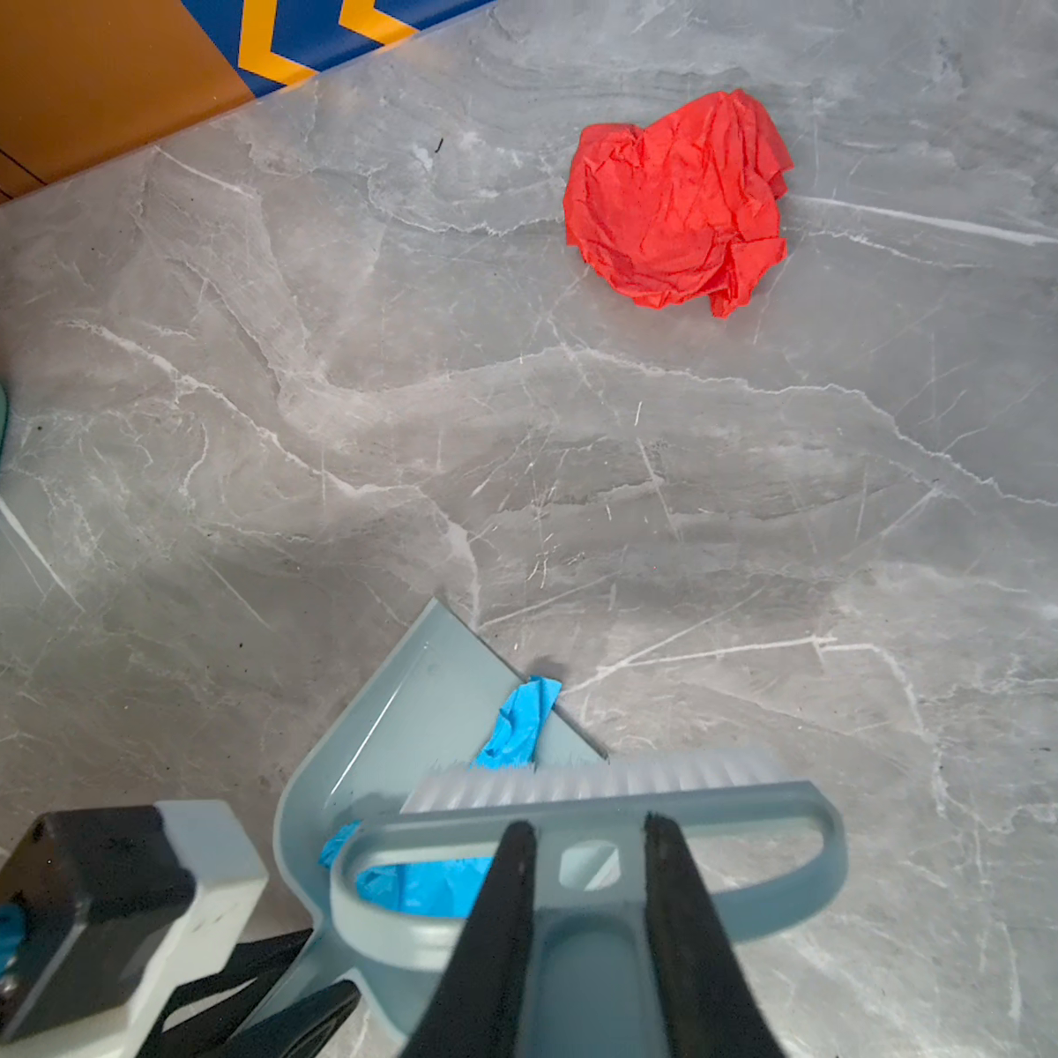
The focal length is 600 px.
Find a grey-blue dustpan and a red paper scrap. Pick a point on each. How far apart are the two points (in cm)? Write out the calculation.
Grey-blue dustpan: pixel (406, 706), depth ≈ 27.6 cm
Red paper scrap: pixel (681, 197), depth ≈ 29.6 cm
Difference across the image ≈ 26.5 cm
Depth difference = 29.6 − 27.6 = 2.0 cm
Total distance = √(difference across the image² + depth difference²) = √(26.5² + 2.0²) = 26.6 cm
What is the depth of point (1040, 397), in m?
0.247
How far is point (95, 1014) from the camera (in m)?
0.132
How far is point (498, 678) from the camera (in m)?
0.269
